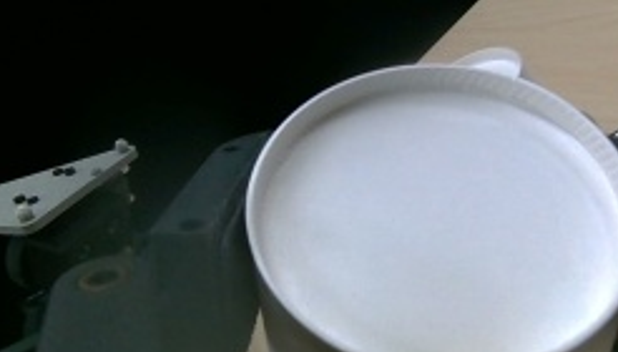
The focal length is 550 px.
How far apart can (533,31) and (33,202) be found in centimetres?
46.7

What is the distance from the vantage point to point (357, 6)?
1.097 meters

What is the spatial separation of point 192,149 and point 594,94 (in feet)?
2.700

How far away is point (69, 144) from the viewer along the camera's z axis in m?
1.051

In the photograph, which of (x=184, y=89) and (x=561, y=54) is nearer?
(x=561, y=54)

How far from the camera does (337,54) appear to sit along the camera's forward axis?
1.105 meters

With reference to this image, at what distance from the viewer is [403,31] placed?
3.675 ft

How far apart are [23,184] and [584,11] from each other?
0.486 m

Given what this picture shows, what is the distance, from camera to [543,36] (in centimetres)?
50.6

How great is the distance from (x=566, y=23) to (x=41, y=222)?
47.1 cm

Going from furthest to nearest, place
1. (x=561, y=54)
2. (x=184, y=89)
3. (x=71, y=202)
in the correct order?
(x=184, y=89)
(x=561, y=54)
(x=71, y=202)

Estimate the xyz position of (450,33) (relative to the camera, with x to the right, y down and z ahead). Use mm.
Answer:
(175, -174, 644)

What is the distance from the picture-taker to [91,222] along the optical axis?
0.896ft

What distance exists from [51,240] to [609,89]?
1.263 feet

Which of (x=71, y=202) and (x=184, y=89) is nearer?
(x=71, y=202)

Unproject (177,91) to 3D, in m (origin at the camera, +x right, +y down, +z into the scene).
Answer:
(-0.246, -0.162, 1.074)

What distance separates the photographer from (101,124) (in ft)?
3.464

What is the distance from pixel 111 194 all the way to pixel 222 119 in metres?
0.823

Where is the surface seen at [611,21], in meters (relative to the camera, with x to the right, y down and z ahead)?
(0.273, -0.139, 0.453)

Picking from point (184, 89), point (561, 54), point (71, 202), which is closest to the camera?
point (71, 202)

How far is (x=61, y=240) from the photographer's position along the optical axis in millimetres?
258

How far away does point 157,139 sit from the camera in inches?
42.53

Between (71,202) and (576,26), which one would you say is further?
(576,26)
